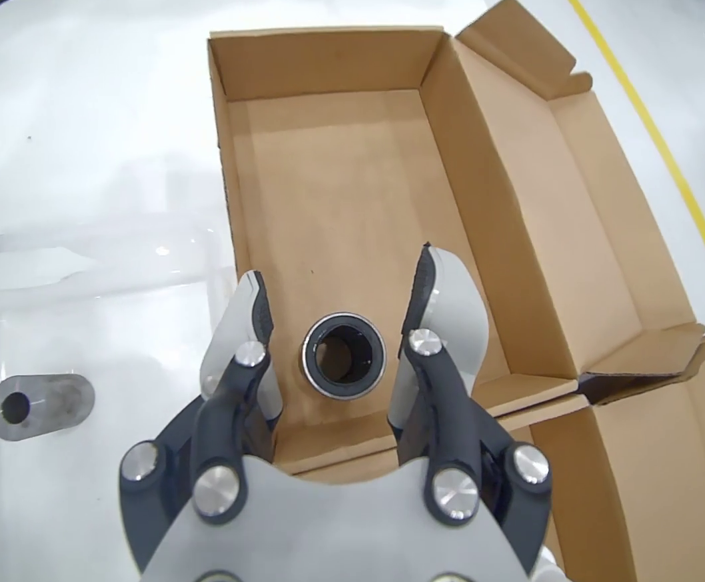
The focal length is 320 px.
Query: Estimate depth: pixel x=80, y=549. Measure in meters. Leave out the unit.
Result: 0.21
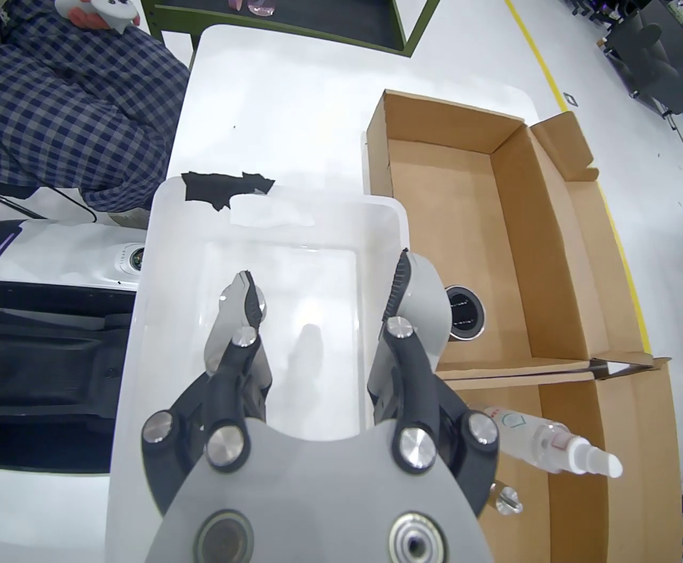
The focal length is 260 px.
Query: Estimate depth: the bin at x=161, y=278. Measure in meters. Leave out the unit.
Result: 0.18
